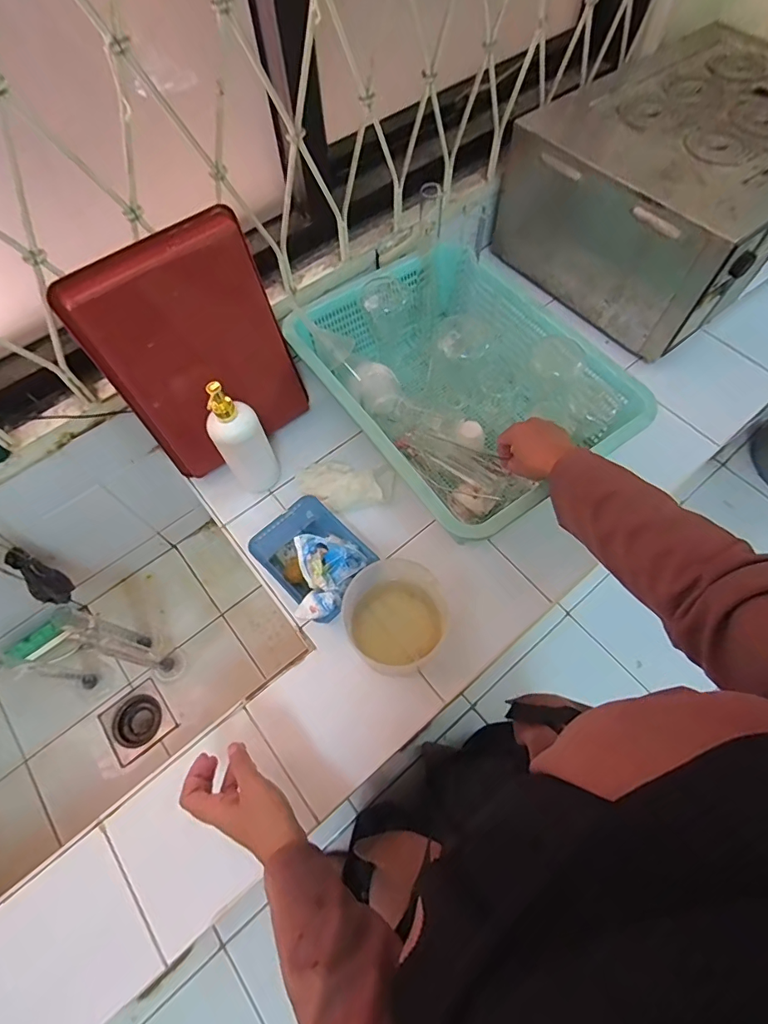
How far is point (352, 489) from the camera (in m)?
0.705
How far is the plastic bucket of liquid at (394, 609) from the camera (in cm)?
61.0
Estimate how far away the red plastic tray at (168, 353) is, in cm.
65.1
